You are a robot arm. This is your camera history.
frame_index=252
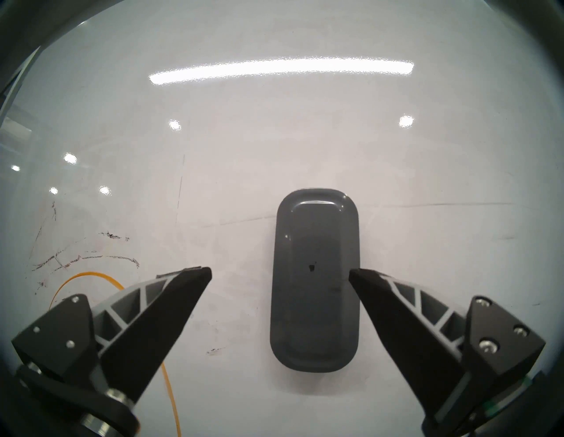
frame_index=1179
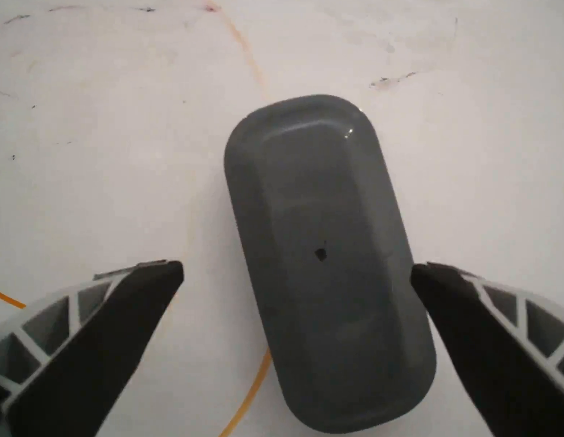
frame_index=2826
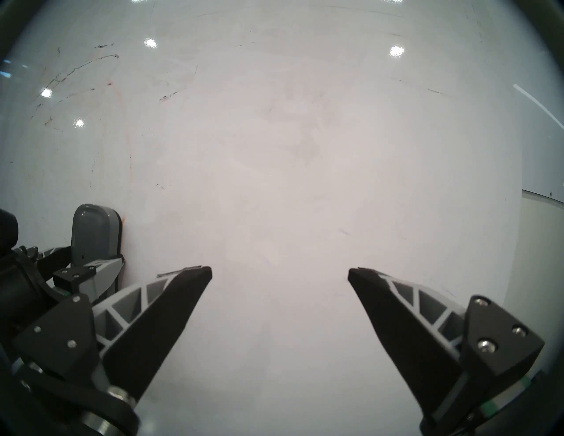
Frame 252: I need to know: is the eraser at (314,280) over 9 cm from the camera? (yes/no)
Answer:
yes
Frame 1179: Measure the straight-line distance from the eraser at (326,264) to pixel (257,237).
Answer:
About 2.6 cm, straight-line.
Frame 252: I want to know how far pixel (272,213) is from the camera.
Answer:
It's about 18.1 cm away.
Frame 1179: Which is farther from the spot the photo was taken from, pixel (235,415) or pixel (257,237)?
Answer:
Pixel (235,415) sits farther back.
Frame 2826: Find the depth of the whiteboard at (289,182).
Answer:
The whiteboard at (289,182) sits about 21.6 cm away.
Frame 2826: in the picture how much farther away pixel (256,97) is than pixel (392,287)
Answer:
Close to 13.3 cm.
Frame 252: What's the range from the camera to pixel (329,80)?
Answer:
I'd estimate 20.6 cm.
